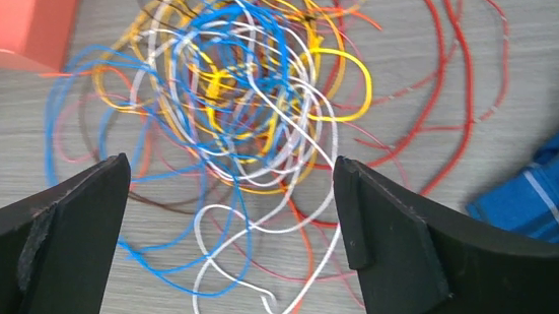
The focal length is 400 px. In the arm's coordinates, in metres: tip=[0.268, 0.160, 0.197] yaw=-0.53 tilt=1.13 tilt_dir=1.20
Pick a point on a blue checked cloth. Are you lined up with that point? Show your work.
Blue checked cloth: at (525, 206)
Spot straight below the gripper: (306, 193)
Error right in the image ≈ 0.143 m
Error up in the image ≈ -0.011 m
Image right, in the arm's axes = (cos(yaw), sin(yaw)) = (cos(-0.53), sin(-0.53)) = (0.863, -0.506)
Image up, in the arm's axes = (-sin(yaw), cos(yaw)) = (0.506, 0.863)
Move = error right × image right + error up × image up = 0.143 × (0.863, -0.506) + (-0.011) × (0.506, 0.863) = (0.118, -0.082) m
Target = tip + move = (0.268, 0.160) + (0.118, -0.082) = (0.386, 0.078) m
Length of the move = √(0.118² + (-0.082)²) = 0.144 m
Lined up (within 0.02 m)? 0.144 ≥ 0.02, so no
